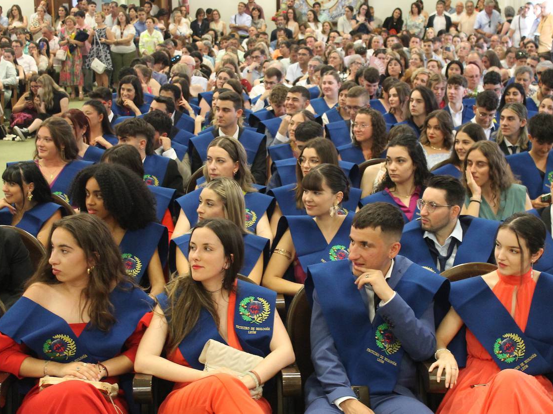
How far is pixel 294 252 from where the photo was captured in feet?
11.3

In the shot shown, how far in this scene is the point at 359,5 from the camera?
18327 millimetres

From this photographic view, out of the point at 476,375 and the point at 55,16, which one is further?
the point at 55,16

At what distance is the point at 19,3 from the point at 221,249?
616 inches

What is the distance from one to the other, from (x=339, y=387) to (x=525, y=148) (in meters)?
3.44

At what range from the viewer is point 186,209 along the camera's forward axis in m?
3.83

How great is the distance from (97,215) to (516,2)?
16.2 m

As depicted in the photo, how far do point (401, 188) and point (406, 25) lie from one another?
1372cm

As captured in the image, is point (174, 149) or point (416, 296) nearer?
point (416, 296)

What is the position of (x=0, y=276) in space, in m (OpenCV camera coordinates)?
(-1.14, 0.29, 3.06)

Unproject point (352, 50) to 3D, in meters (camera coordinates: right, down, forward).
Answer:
(1.08, -2.22, 10.37)

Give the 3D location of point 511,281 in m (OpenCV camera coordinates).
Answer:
(0.88, 0.28, 2.73)

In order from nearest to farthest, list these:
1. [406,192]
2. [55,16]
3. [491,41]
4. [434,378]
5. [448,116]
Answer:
[434,378] → [406,192] → [448,116] → [491,41] → [55,16]

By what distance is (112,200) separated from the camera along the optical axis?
134 inches

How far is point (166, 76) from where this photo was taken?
925cm

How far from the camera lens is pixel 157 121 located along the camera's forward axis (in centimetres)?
539

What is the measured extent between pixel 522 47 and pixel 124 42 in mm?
6934

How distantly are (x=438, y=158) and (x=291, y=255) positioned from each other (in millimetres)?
1980

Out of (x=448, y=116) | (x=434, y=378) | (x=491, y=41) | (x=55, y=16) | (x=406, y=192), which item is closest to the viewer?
(x=434, y=378)

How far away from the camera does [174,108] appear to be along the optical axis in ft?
20.7

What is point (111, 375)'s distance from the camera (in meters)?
2.67

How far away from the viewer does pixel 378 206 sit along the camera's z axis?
2.74 metres
